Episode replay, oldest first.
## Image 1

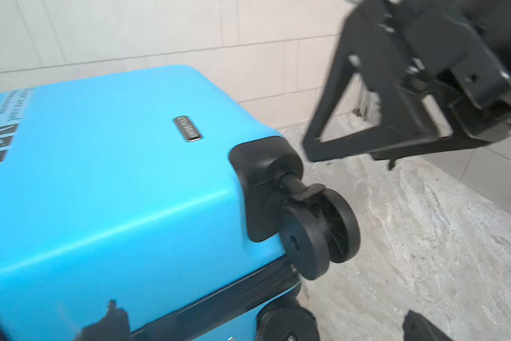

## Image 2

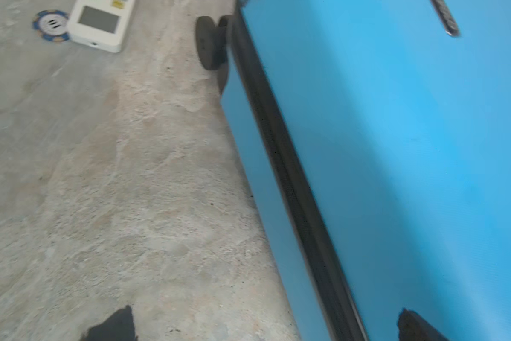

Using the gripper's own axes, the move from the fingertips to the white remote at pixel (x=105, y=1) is 19 centimetres left, 9 centimetres up and 32 centimetres forward.
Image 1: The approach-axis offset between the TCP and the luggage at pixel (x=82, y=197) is 11 centimetres.
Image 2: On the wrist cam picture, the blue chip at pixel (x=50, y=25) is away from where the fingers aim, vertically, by 7 centimetres up.
